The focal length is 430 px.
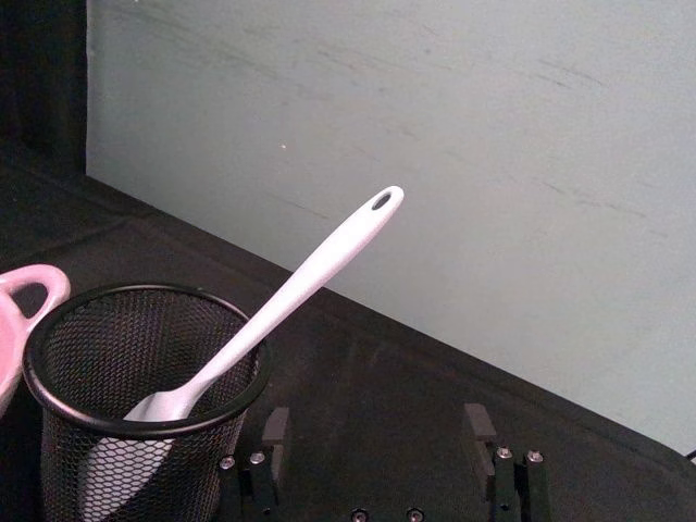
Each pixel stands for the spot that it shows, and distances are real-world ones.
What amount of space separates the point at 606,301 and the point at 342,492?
578mm

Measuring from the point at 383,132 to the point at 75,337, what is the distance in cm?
57.5

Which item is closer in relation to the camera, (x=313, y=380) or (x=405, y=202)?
(x=313, y=380)

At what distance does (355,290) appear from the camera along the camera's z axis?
0.793 metres

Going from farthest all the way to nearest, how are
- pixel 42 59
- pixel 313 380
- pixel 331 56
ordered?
pixel 42 59 → pixel 331 56 → pixel 313 380

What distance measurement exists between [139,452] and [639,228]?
688 mm

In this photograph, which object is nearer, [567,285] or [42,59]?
[567,285]

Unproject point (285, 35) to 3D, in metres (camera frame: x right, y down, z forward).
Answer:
(-0.097, -0.355, 0.667)

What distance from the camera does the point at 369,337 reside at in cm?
39.2

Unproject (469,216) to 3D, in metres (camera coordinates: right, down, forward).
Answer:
(0.193, -0.071, 0.680)

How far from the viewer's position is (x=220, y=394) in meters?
0.208

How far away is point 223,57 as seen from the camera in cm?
71.0

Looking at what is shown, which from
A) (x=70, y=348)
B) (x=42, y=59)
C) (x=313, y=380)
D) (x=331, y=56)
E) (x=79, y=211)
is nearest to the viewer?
(x=70, y=348)

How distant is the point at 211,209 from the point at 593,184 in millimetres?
651

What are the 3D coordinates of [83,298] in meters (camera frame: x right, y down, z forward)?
(-0.112, 0.016, 0.180)

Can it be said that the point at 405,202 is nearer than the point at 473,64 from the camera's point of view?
No

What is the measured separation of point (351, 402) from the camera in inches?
12.64

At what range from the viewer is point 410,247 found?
729 millimetres

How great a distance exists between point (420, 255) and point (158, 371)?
0.560 metres

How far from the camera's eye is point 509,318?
722mm

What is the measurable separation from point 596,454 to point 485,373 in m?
0.106

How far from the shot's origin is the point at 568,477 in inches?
12.69

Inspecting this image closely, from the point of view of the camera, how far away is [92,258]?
1.216ft
